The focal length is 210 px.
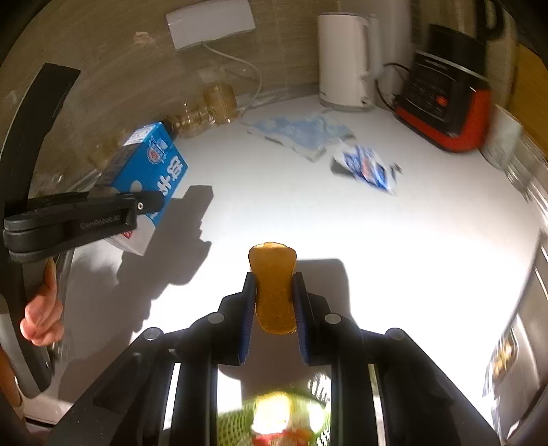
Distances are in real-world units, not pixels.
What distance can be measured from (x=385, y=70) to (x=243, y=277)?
56.0 cm

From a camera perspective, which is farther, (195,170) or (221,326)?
(195,170)

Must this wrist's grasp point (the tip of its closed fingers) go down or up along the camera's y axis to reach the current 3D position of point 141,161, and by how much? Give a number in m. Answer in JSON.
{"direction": "up", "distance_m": 0.089}

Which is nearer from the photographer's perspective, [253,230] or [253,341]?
[253,341]

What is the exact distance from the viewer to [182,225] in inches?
10.84

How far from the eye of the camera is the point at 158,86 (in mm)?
376

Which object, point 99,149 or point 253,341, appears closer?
point 253,341

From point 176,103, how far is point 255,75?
8.62 inches

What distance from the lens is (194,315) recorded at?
0.195 metres

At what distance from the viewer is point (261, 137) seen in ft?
1.286

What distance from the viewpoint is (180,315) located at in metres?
0.196

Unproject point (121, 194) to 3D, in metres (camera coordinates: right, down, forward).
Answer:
(-0.109, -0.023, 0.122)

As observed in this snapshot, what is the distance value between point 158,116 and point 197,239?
404 mm

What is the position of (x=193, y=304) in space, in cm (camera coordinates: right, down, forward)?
(-8.5, 8.3, 20.3)

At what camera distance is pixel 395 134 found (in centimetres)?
35.5

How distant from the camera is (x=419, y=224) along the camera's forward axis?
0.725ft

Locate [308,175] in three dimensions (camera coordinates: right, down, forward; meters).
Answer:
(0.051, -0.074, 0.300)

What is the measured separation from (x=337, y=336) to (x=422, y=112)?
0.465 metres

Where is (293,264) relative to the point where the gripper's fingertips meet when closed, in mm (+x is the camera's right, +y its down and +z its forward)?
(11, -13, 0)

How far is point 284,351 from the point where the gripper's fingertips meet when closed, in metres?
0.083

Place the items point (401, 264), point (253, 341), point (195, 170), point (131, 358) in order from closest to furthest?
1. point (131, 358)
2. point (253, 341)
3. point (401, 264)
4. point (195, 170)

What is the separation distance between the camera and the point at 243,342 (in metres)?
0.070

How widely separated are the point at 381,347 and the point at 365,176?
25.7 centimetres

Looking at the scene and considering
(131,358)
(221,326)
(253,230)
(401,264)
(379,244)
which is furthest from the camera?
(253,230)

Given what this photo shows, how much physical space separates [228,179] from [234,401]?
295 millimetres

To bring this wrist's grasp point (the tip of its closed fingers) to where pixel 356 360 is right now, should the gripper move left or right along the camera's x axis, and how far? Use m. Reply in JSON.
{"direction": "right", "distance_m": 0.024}

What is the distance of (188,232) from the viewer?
0.875ft
